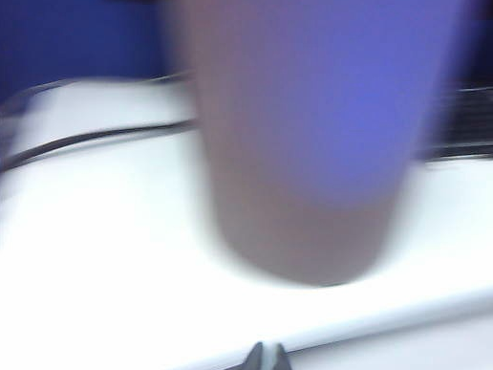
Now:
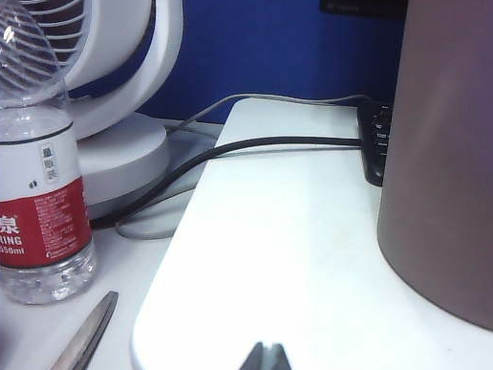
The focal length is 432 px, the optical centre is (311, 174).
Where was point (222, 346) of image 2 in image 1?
[50, 362]
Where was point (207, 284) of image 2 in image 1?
[30, 304]
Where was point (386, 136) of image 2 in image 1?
hidden
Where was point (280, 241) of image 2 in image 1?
[107, 243]
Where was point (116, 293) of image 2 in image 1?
out of view
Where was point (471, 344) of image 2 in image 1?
[283, 302]
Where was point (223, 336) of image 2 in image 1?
[50, 352]
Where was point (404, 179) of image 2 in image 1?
[212, 172]
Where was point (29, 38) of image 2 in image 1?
out of view
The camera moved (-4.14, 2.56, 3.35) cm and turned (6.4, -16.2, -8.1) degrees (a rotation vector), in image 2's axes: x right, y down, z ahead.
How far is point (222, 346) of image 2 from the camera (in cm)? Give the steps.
Same point in image 1: (50, 362)
Lens distortion: small
Without the rotation = (50, 362) rotated by (-6.4, 16.2, 8.1) degrees = (163, 366)
Parallax in x = 163 - 222 = -59 px
Pixels from centre = 163 - 311 = -148 px
Depth = (focal length * move right - pixels from centre * move ahead) / parallax = (432 * (-4.14) - (-148) * 3.35) / (-59) = (-1788.48 - (-495.8)) / (-59) = -1292.68 / (-59) = 21.9 cm
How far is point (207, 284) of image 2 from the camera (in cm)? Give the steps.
Same point in image 1: (30, 304)
Lens distortion: small
Without the rotation = (30, 304) rotated by (-6.4, 16.2, 8.1) degrees = (158, 308)
Parallax in x = 158 - 207 = -49 px
Pixels from centre = 158 - 311 = -153 px
Depth = (focal length * move right - pixels from centre * move ahead) / parallax = (432 * (-4.14) - (-153) * 3.35) / (-49) = (-1788.48 - (-512.55)) / (-49) = -1275.93 / (-49) = 26.0 cm
